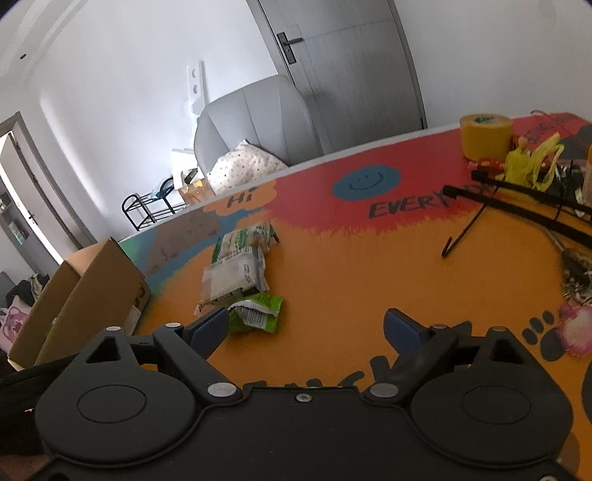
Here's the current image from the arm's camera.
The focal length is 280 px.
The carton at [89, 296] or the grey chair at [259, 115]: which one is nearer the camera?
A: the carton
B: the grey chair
A: the carton
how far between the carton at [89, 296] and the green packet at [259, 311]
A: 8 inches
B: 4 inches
A: 8 inches
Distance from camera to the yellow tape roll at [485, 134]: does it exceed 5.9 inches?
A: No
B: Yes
B: Yes
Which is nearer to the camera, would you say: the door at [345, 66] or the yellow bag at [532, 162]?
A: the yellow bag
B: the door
A: the yellow bag
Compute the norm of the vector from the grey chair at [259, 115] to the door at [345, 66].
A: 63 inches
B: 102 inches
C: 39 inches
C: 39 inches
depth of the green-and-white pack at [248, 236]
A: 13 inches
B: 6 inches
A: 13 inches
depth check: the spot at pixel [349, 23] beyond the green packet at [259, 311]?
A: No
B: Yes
B: Yes
